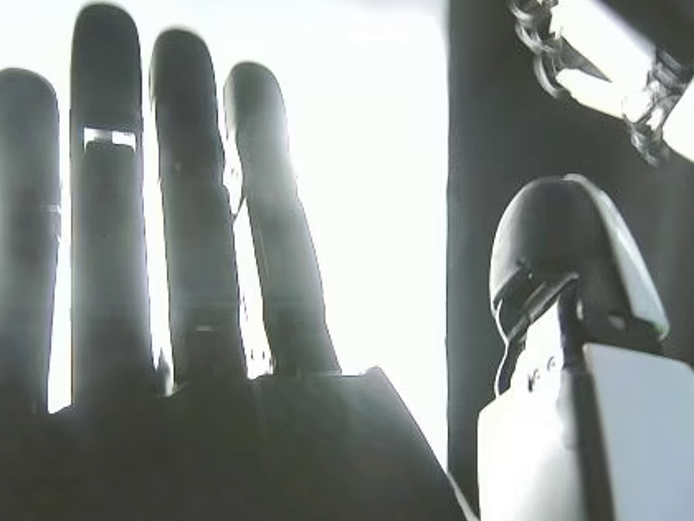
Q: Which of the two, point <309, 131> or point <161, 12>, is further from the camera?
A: point <309, 131>
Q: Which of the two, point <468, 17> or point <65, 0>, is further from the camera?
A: point <468, 17>
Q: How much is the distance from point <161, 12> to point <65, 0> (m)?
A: 0.061 m
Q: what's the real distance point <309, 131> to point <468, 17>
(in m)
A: 0.198 m
